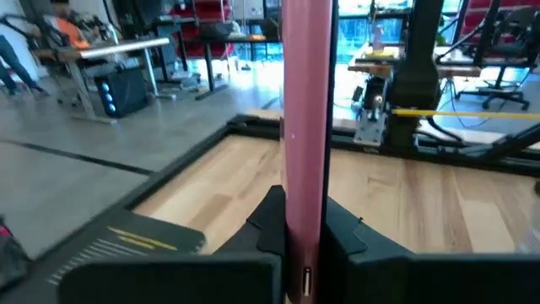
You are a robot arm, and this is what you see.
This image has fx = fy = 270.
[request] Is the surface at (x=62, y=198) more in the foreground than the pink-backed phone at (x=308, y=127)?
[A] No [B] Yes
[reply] [A] No
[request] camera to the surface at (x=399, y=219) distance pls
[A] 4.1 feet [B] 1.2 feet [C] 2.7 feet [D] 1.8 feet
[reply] [B] 1.2 feet
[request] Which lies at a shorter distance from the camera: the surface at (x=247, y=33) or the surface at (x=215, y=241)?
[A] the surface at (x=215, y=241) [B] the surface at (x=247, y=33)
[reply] [A] the surface at (x=215, y=241)
